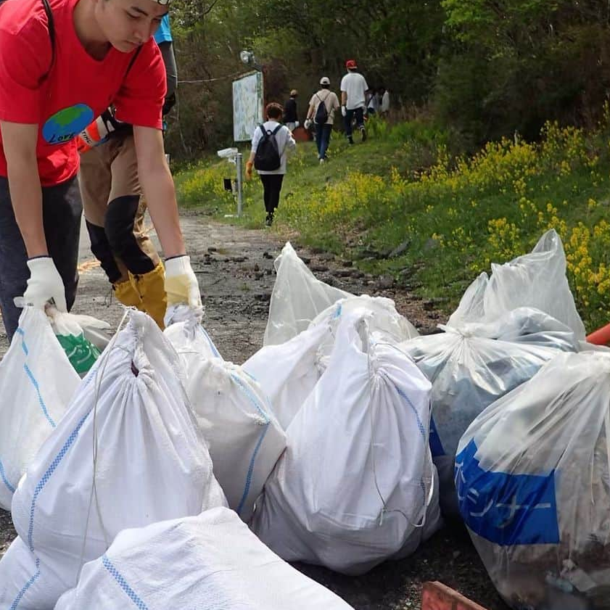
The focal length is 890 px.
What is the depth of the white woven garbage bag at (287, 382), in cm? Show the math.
Endpoints: (259, 387), (333, 336)
Physical span ≈ 25.1 cm
Span in the image = √((333 − 259)² + (387 − 336)²) = 90 px
Depth = focal length × physical span ÷ span in the image = 890 × 25.1 ÷ 90 = 248.2 cm
